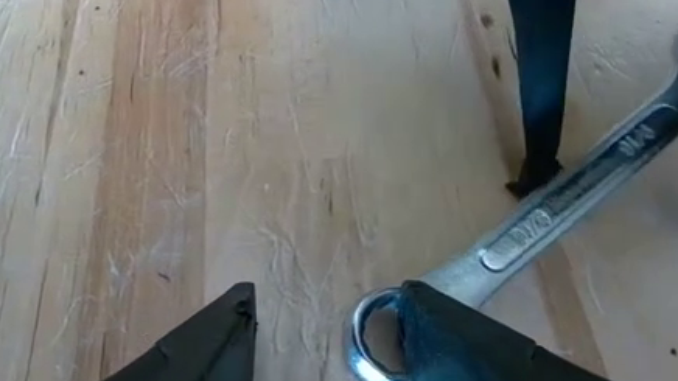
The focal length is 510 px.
In this photo, does the surface at (344, 319) lie less than 0.3 m from the point the shot was taken from? Yes
From where this photo was taken, how far away is the surface at (406, 184)? Use a full sentence. The estimated depth of the surface at (406, 184) from the camera is 0.146 m.
Length of the straight line joining the surface at (344, 319) and the surface at (277, 184)? Use a full sentence. Between the surface at (344, 319) and the surface at (277, 184), the distance is 0.042 m.
Between the surface at (462, 266) and the surface at (409, 328), what's closest to the camera? Use a full sentence. In this photo, of the surface at (462, 266) and the surface at (409, 328), the one closer to the camera is the surface at (409, 328).
how far away is the surface at (409, 328) from the surface at (327, 237)
Use a full sentence. From the surface at (327, 237) to the surface at (409, 328) it is 0.041 m.
